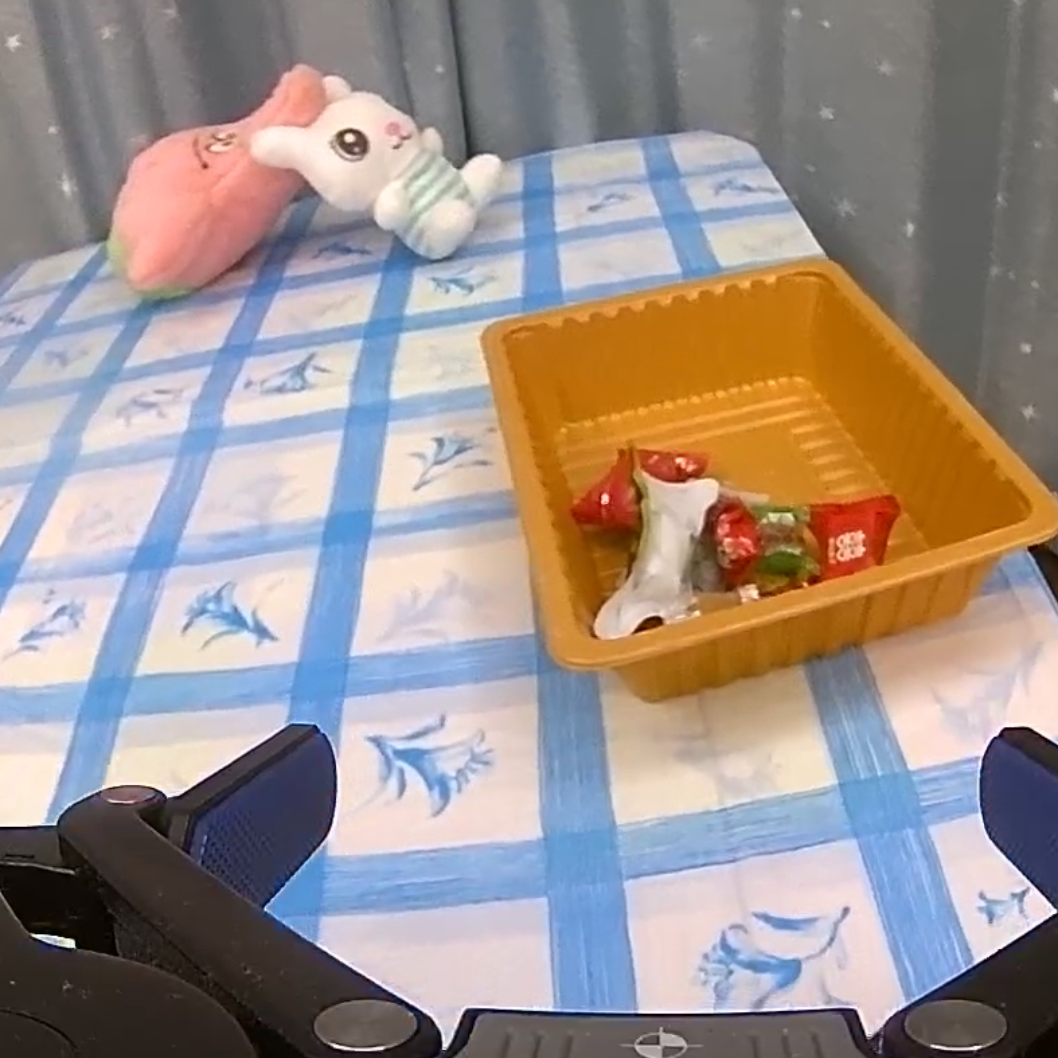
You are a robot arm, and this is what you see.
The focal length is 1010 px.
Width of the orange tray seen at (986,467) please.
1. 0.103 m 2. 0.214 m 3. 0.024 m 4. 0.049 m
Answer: 2. 0.214 m
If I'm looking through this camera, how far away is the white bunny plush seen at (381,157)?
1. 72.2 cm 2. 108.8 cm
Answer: 1. 72.2 cm
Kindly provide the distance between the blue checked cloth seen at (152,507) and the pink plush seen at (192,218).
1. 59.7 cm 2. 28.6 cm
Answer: 2. 28.6 cm
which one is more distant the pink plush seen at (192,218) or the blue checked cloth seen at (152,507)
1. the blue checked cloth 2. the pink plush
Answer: 2. the pink plush
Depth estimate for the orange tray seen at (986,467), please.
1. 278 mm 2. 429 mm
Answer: 2. 429 mm
